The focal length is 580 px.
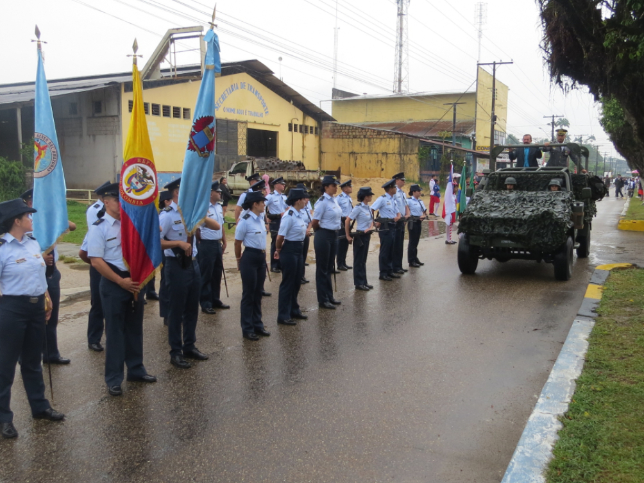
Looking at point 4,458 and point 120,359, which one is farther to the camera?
point 120,359

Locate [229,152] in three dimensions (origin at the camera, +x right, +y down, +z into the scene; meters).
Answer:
(-4.41, -4.24, 27.66)

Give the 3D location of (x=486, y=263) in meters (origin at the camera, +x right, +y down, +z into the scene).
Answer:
(3.51, 0.46, 12.33)

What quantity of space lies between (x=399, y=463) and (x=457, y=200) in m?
14.3

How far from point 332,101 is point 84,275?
4351 cm

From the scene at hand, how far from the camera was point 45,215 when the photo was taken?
235 inches

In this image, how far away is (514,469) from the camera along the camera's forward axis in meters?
3.76

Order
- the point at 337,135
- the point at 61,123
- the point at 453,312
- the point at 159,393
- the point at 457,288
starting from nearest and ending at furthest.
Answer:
the point at 159,393, the point at 453,312, the point at 457,288, the point at 61,123, the point at 337,135

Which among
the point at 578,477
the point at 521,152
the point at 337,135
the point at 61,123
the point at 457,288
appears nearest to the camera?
the point at 578,477

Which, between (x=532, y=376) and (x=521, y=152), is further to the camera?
(x=521, y=152)

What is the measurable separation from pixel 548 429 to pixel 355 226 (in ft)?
20.1

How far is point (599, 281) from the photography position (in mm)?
9848

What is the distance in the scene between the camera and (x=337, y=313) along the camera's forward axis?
806cm

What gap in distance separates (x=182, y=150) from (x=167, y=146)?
2.83ft

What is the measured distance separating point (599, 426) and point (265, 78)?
2743cm

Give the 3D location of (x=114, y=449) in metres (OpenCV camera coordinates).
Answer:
(-1.46, 1.46, 4.08)

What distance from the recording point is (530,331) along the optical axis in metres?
7.14

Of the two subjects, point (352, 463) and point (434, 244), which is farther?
point (434, 244)

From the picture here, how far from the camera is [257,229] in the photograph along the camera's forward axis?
271 inches

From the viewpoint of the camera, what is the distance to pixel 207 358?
239 inches

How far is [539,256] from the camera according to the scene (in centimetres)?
1021

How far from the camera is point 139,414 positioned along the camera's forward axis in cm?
467

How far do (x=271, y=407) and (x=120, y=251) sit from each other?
1.92 meters
